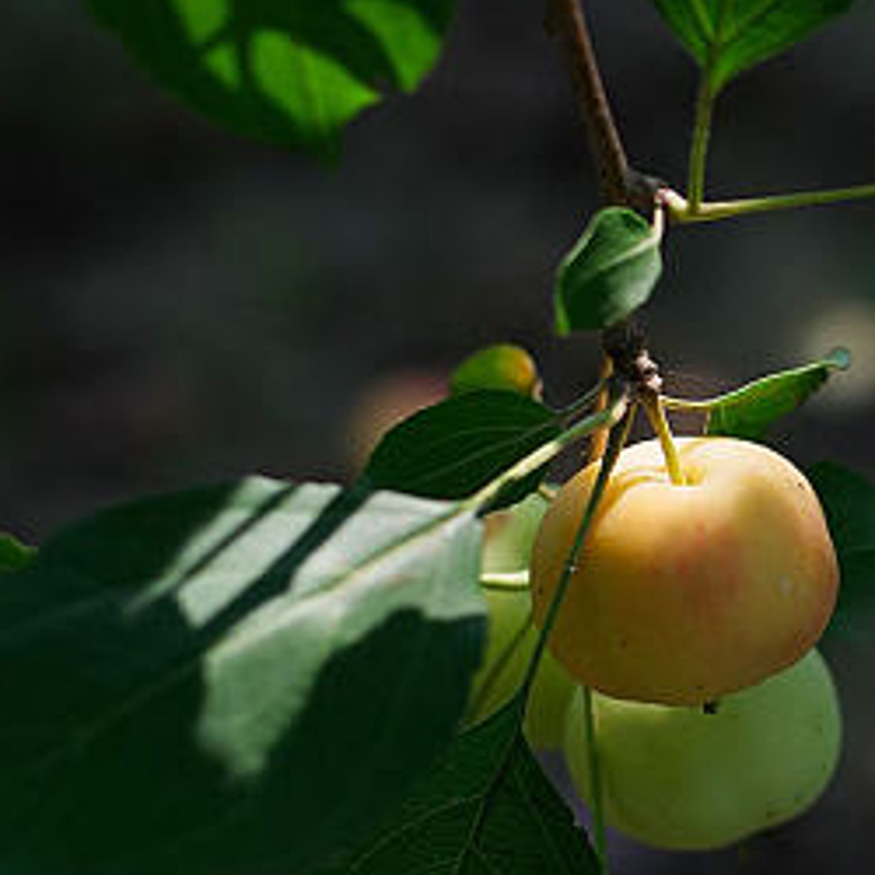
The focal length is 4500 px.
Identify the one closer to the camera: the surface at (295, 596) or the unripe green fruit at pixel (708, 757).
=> surface at (295, 596)
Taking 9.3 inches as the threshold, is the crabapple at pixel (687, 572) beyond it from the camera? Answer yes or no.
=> Yes
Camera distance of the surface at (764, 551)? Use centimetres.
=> 45.7
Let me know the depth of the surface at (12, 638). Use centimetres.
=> 40.7
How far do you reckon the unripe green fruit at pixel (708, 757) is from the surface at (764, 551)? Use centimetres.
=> 4.1
